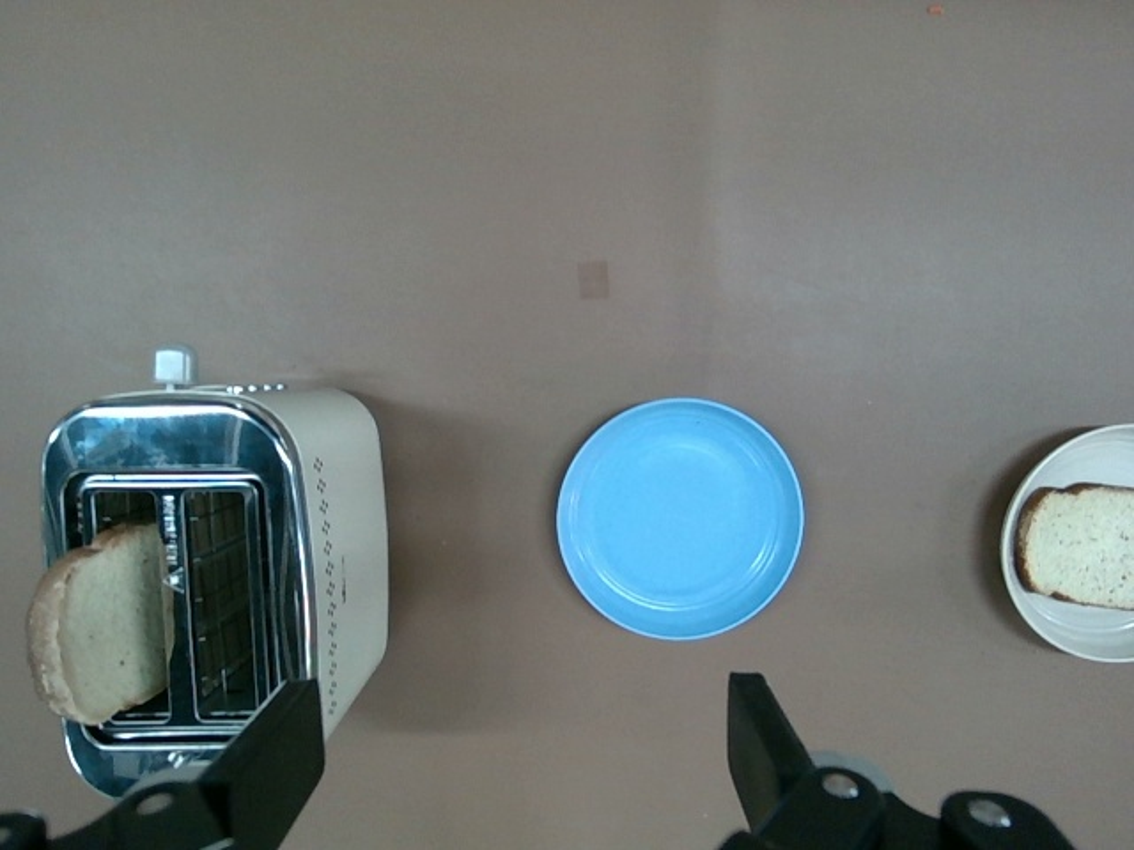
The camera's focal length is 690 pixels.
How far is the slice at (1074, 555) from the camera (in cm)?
57.0
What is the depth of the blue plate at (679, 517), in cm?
55.5
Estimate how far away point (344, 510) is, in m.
0.460
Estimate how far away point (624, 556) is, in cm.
56.8
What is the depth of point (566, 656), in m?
0.586
